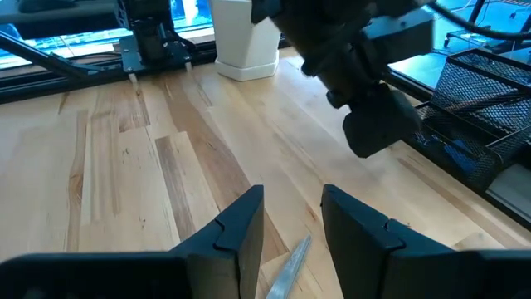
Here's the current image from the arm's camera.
1. Is the scissor blade at pixel (x=285, y=270) within a radius of 200 millimetres around the gripper fingertips? Return JSON.
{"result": true}
